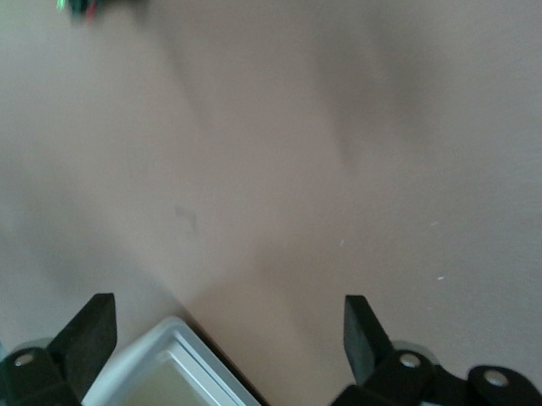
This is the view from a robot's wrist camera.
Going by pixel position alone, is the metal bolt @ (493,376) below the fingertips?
Yes.
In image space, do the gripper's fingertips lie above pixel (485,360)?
Yes.
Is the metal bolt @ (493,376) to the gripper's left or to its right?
I'd say right.
